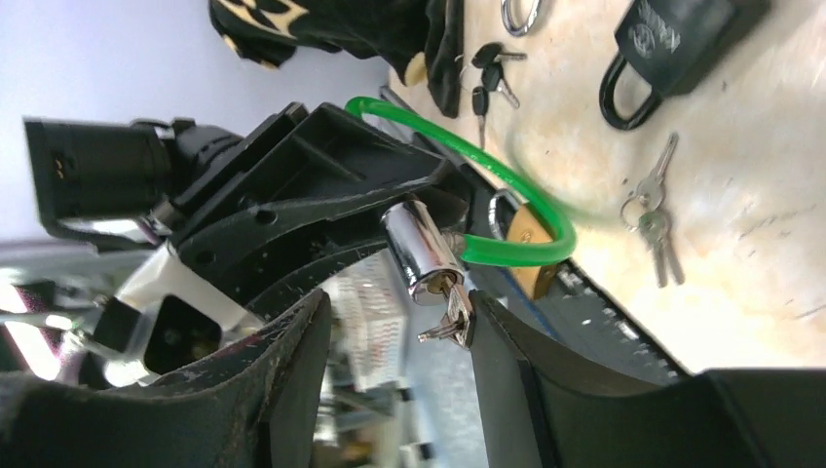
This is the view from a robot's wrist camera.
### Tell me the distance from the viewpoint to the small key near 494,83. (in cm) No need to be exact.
Around 38 cm

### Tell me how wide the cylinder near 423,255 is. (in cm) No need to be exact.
Around 2 cm

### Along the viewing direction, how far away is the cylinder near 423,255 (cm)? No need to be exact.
Around 15 cm

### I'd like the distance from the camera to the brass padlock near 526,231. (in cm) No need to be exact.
Around 34 cm

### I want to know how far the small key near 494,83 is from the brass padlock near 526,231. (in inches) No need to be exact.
Around 6 in

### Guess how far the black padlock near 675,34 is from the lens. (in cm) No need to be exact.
Around 19 cm

